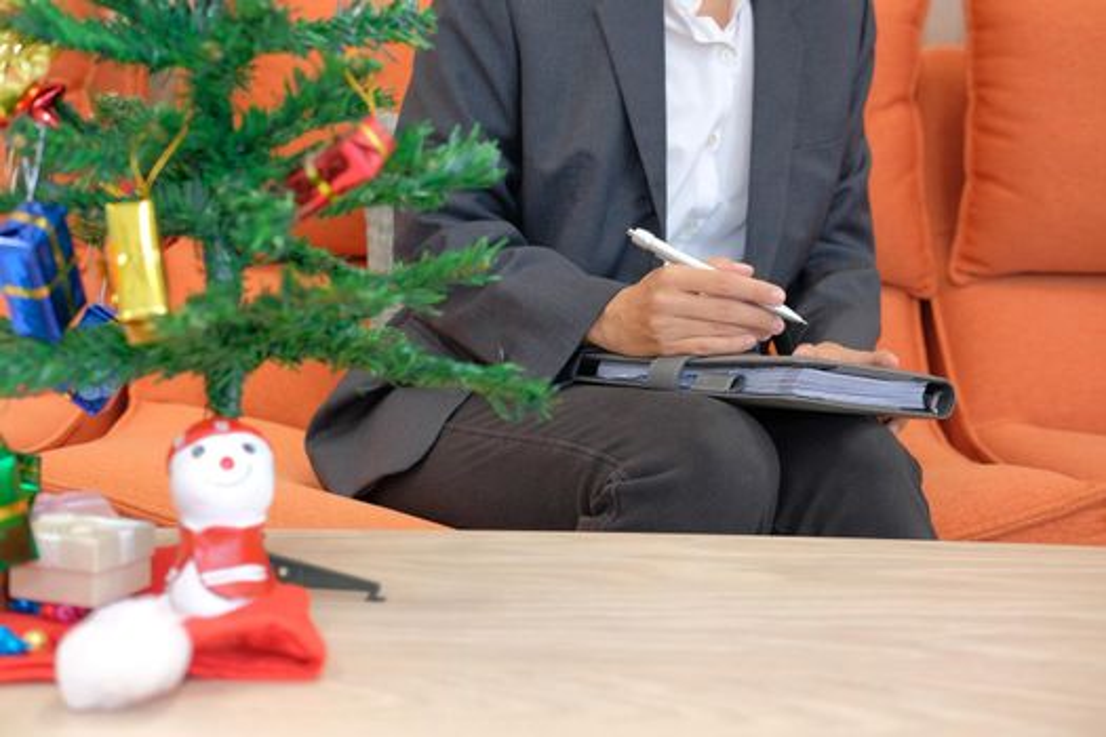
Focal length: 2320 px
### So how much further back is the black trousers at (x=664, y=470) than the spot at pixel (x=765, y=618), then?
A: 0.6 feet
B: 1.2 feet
B

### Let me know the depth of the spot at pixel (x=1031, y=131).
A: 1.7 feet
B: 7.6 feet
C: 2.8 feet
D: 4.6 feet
B

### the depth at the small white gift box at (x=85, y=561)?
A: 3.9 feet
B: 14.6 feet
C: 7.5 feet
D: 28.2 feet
A

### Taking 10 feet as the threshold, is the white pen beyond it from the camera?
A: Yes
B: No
B

